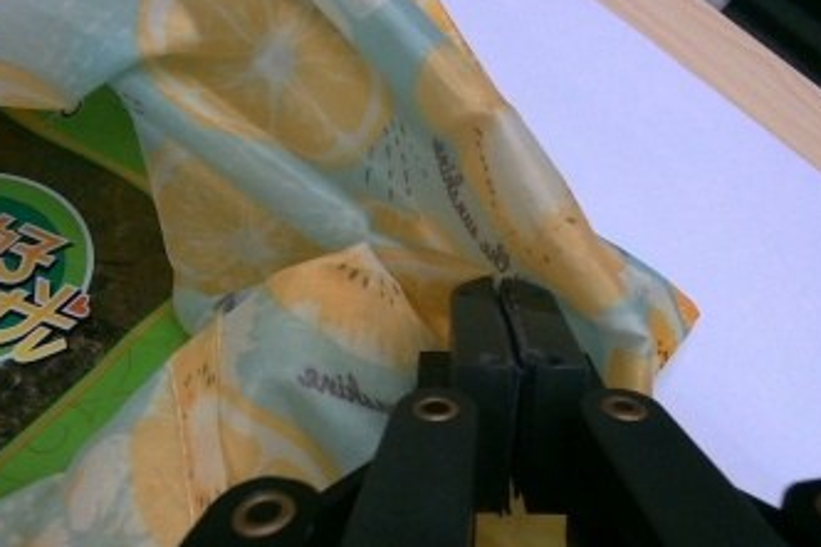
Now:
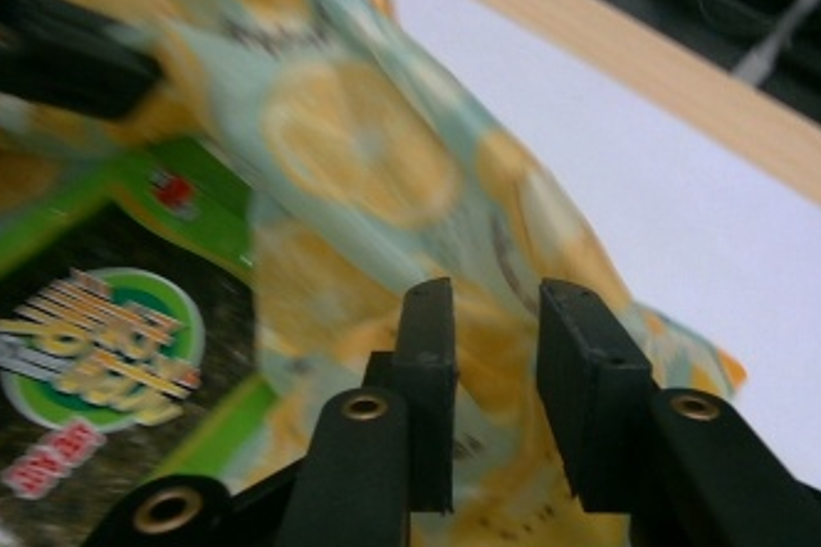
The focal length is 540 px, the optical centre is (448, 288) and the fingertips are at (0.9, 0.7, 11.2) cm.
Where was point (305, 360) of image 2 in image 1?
[228, 297]
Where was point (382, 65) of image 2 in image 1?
out of view
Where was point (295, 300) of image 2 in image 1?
[209, 235]
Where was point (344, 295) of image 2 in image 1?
[269, 230]
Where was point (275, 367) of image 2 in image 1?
[190, 303]
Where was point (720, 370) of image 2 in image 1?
[676, 309]
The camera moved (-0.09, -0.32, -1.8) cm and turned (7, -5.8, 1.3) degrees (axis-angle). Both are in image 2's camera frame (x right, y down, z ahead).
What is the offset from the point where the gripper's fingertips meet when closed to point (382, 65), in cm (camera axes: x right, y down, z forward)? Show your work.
In image 1: out of view, so can't triangulate
Estimated depth ≈ 14.4 cm
Right of the camera = (x − centre x) × depth / focal length = (382 − 448) × 14.4 / 540 = -1.8 cm
Down from the camera = (y − centre y) × depth / focal length = (65 − 288) × 14.4 / 540 = -5.9 cm
From the fingertips = (right, down, depth) − fingertips = (-1.8, -5.9, 14.4) − (0.9, 0.7, 11.2) = (-2.7, -6.6, 3.2) cm
Is that point where the fingertips would close? no
